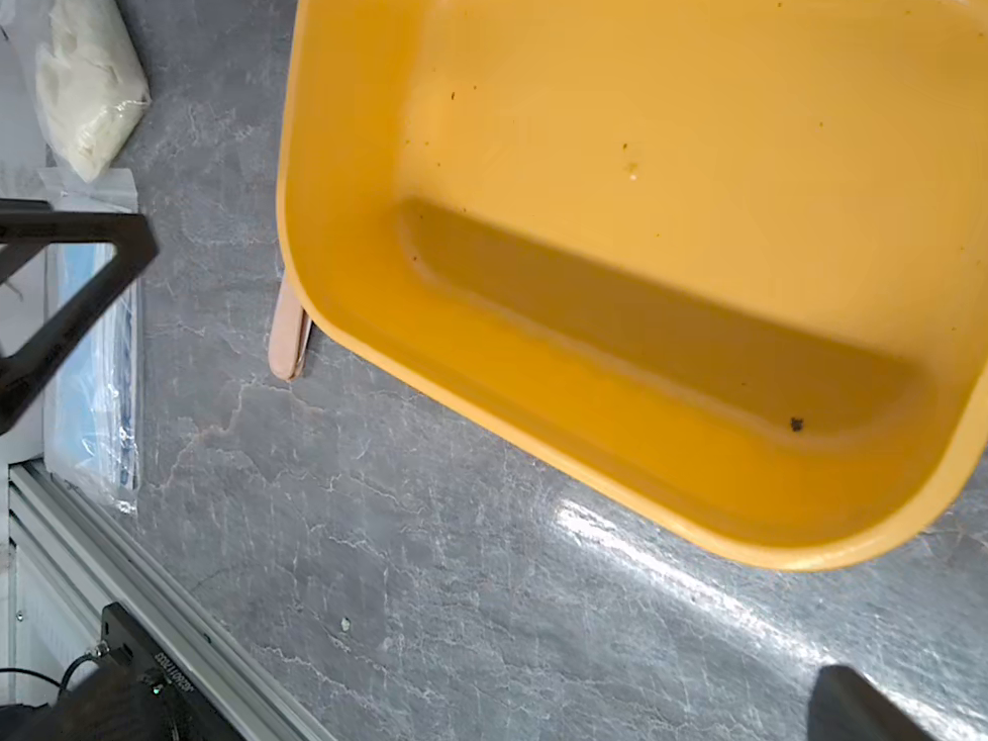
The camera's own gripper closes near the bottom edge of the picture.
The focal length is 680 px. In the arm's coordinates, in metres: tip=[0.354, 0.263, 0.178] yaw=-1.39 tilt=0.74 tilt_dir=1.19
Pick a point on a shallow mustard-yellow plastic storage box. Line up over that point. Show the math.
Shallow mustard-yellow plastic storage box: pixel (710, 88)
Where the gripper would land: (764, 456)
Error right in the picture ≈ -0.025 m
Error up in the picture ≈ 0.111 m
Picture right, in the arm's axes = (cos(yaw), sin(yaw)) = (cos(-1.39), sin(-1.39)) = (0.180, -0.984)
Picture up, in the arm's axes = (-sin(yaw), cos(yaw)) = (0.984, 0.180)
Move = error right × picture right + error up × picture up = -0.025 × (0.180, -0.984) + 0.111 × (0.984, 0.180) = (0.105, 0.045) m
New position = tip + move = (0.354, 0.263) + (0.105, 0.045) = (0.459, 0.308) m
Length of the move = √(0.105² + 0.045²) = 0.114 m
Already lined up (within 0.02 m)? 0.114 ≥ 0.02, so no
